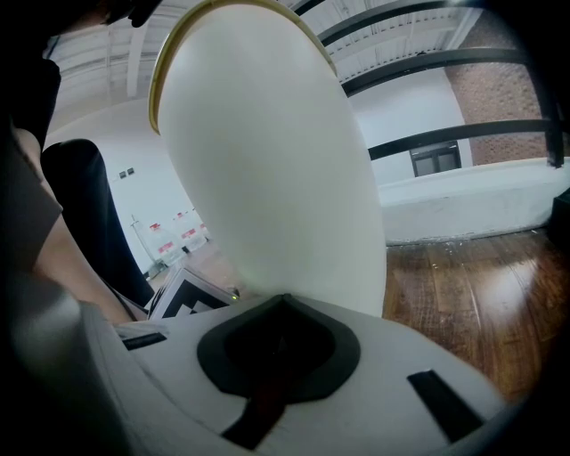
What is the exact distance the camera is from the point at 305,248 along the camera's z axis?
93mm

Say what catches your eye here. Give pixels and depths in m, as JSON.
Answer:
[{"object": "white bin wall", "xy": [276, 177], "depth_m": 0.077}]

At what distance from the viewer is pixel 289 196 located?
0.081 metres

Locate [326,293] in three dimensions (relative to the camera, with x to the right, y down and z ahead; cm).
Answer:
(3.6, 5.8, 10.5)

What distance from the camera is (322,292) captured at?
0.342 ft

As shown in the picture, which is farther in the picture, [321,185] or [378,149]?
[378,149]

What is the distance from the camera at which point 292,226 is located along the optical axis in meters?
0.087

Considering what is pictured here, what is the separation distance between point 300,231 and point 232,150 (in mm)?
67

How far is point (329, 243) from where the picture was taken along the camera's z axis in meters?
0.094

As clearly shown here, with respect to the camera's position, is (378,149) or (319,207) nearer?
(319,207)

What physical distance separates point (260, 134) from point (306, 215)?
56 mm

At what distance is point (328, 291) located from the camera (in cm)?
10.5

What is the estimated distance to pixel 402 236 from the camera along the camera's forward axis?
1.035 feet

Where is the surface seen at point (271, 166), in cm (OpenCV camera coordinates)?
(-0.8, -3.4, 7.5)

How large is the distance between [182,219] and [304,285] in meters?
2.169

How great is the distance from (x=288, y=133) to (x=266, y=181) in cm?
3.2

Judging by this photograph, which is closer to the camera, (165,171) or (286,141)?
(286,141)

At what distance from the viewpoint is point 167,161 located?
64.09 inches
